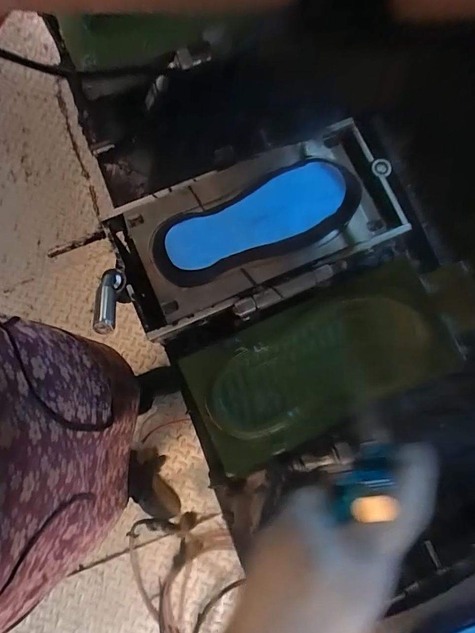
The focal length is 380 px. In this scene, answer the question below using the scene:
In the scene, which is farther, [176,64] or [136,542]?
[136,542]

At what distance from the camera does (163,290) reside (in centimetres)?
50.7

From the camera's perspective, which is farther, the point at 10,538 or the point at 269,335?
the point at 269,335

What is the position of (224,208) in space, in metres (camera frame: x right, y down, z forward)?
(-0.017, -0.141, 0.499)

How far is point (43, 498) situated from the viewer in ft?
1.09

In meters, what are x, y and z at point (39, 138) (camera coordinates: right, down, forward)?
(-0.735, -0.661, 1.420)

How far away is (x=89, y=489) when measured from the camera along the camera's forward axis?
1.616 ft

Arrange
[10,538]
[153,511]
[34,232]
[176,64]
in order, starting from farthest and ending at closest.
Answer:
[34,232], [153,511], [176,64], [10,538]

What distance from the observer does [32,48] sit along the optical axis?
1438mm

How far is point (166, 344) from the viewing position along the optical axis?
649mm

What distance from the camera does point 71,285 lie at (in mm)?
1344

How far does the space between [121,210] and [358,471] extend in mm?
440

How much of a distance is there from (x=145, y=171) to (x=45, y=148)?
3.232 feet

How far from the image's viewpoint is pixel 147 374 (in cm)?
128.3

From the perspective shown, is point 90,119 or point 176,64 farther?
point 90,119

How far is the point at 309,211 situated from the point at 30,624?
1495mm

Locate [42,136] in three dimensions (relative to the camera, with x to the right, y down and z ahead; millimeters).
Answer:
(-724, -671, 1421)

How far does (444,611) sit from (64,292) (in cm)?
130.9

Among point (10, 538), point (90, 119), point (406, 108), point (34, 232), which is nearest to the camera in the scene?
point (10, 538)

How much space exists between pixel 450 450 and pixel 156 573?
1.04 metres

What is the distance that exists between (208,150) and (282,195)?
0.30 m

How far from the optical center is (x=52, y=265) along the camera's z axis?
134.8 cm

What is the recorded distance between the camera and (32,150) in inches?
55.94
